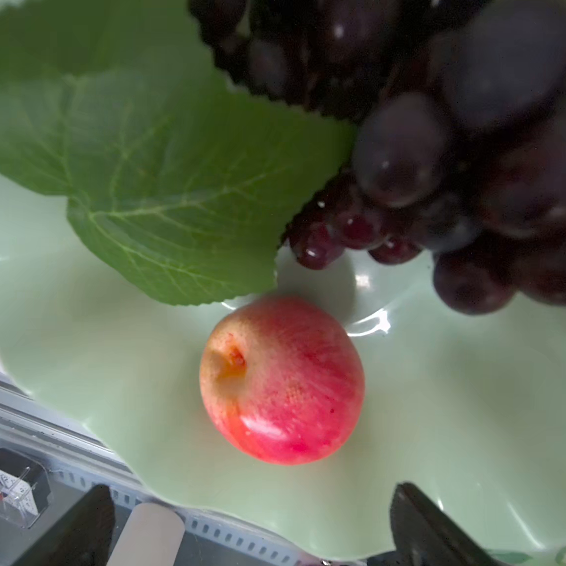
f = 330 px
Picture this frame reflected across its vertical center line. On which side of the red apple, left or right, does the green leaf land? right
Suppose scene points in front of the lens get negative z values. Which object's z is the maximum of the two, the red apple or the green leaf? the green leaf
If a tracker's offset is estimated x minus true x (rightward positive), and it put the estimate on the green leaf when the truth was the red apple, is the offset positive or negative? negative
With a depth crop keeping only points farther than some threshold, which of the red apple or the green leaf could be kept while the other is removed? the red apple
